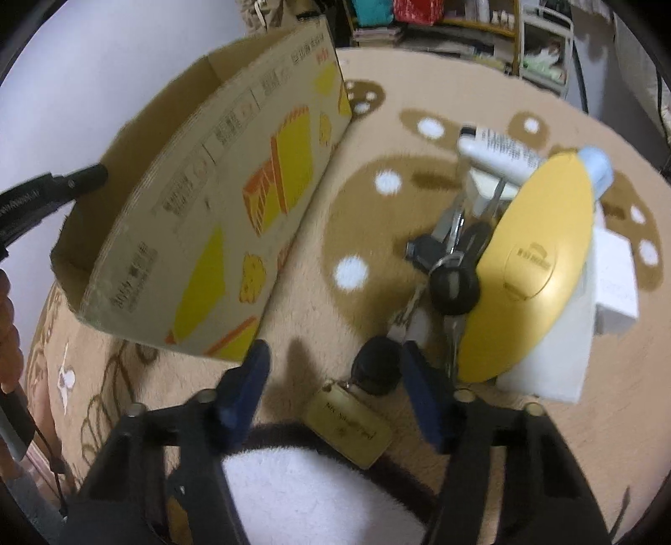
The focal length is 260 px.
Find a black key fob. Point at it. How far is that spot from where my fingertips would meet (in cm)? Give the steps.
Where the fingertips would meet: pixel (335, 350), depth: about 12.9 cm
Black key fob: pixel (375, 371), depth: about 12.7 cm
Forward = object depth - fingertip depth = 12.7 - 12.9 = -0.2 cm
Right of the fingertips: about 2.0 cm
Down from the fingertips: about 1.1 cm
Total distance = sqrt(forward^2 + right^2 + down^2) = sqrt((-0.2)^2 + 2.0^2 + 1.1^2) = 2.3 cm
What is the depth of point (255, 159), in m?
0.118
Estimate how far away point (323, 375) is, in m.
0.137
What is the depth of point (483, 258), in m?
0.122
